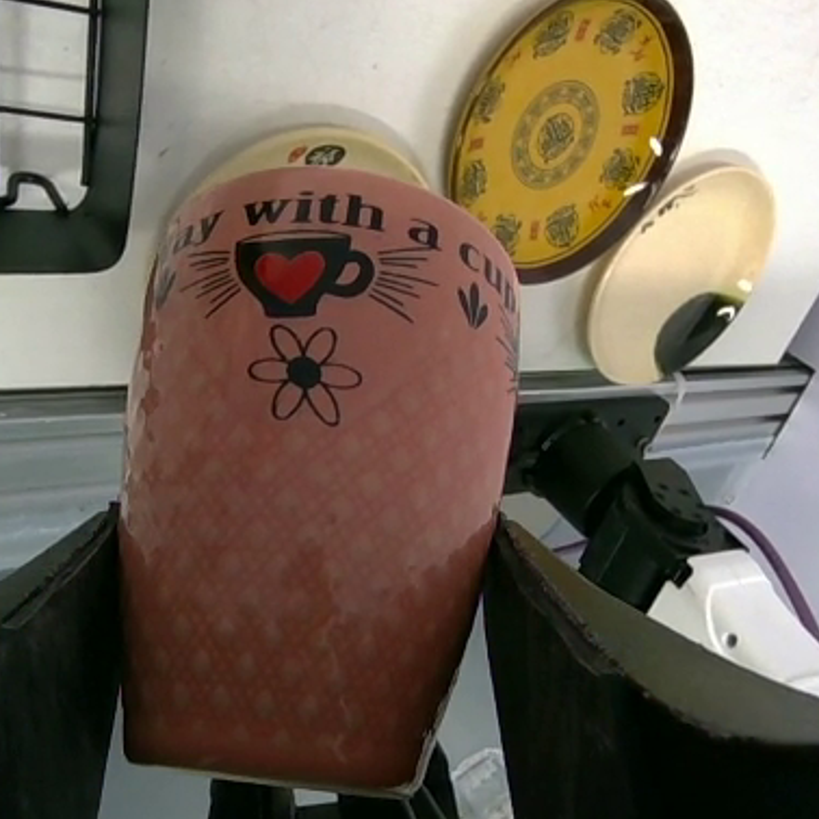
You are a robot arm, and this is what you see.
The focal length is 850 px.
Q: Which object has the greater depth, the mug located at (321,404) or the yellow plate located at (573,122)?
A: The more distant is the yellow plate.
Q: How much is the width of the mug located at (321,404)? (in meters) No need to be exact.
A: Roughly 0.06 m.
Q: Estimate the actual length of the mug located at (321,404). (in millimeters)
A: close to 89 mm
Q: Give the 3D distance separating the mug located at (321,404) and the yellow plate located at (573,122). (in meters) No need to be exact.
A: Around 0.37 m.
